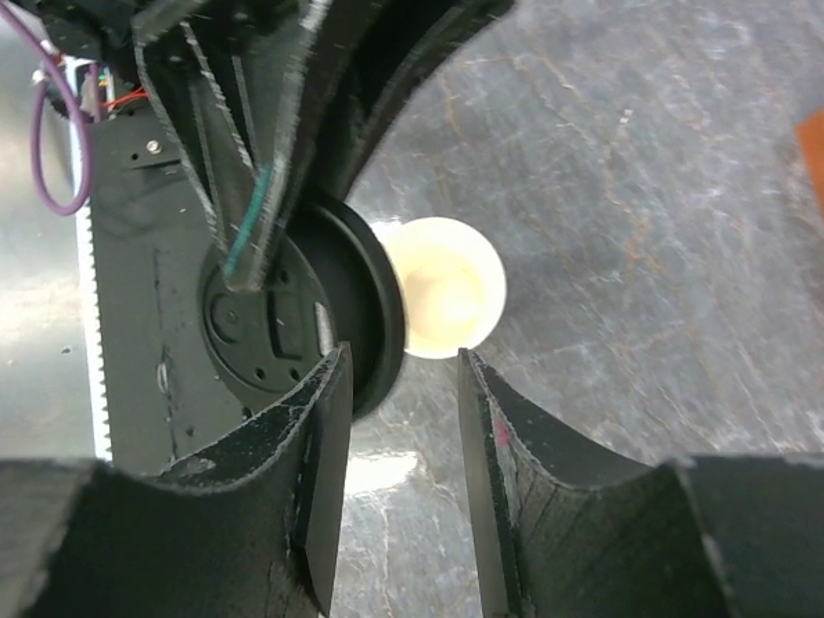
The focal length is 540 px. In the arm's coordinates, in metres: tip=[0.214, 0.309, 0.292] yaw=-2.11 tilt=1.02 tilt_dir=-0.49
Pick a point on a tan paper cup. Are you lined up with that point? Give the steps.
Tan paper cup: pixel (452, 247)
Spot straight below the gripper: (411, 363)
Error right in the picture ≈ 0.016 m
Error up in the picture ≈ 0.077 m
Picture right, in the arm's axes = (cos(yaw), sin(yaw)) = (cos(-2.11), sin(-2.11)) = (-0.513, -0.858)
Picture up, in the arm's axes = (-sin(yaw), cos(yaw)) = (0.858, -0.513)
Move = error right * picture right + error up * picture up = 0.016 * (-0.513, -0.858) + 0.077 * (0.858, -0.513) = (0.058, -0.053) m
Target = tip + move = (0.214, 0.309) + (0.058, -0.053) = (0.272, 0.256) m
Length of the move = sqrt(0.058^2 + (-0.053)^2) = 0.079 m
Lined up (within 0.02 m)? 0.079 >= 0.02, so no
